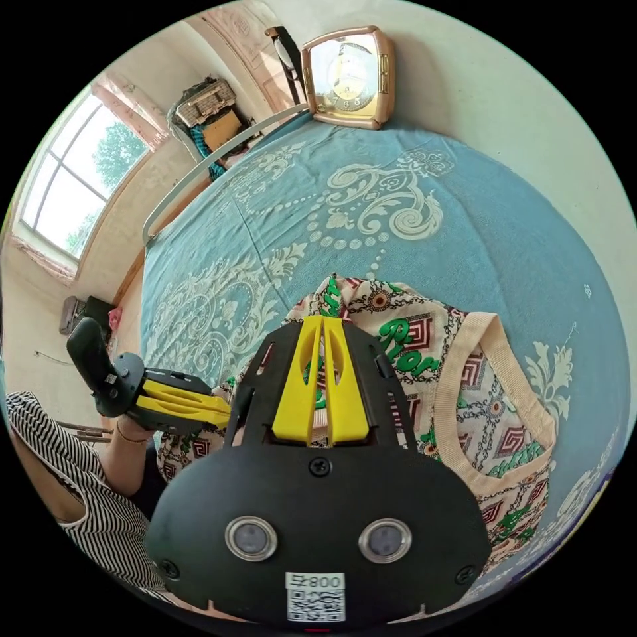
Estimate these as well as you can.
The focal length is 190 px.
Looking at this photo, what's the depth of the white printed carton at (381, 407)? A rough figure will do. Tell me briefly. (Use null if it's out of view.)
null
distance from the point at (252, 164) to the point at (204, 187)? A rough figure will do. Tell me briefly.
Around 242 centimetres.
Locate the bed cover and estimate the distance from the camera (cm). (Use null if it's out of view.)
(298, 199), 36 centimetres
What's the straight distance from the point at (442, 424) over to the shirt at (398, 358)? A rough figure will do. Tell me briefly. (Use null if it's out of view.)
My estimate is 10 centimetres.
